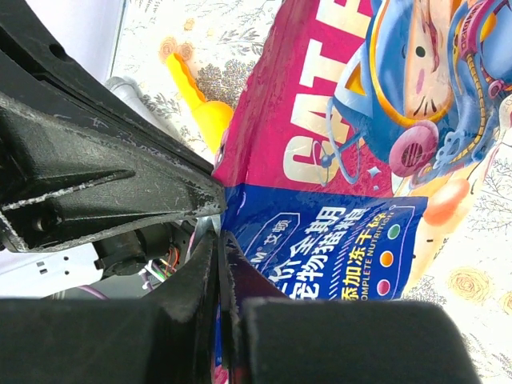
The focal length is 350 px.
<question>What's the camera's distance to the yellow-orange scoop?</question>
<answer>45.9 cm</answer>
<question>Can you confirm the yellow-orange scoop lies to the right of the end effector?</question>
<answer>No</answer>
